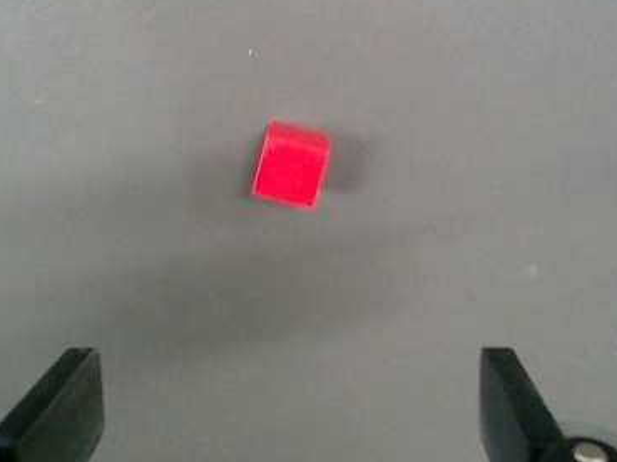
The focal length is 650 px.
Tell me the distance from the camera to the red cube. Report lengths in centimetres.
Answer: 35.7
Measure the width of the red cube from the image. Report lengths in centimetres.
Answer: 3.6
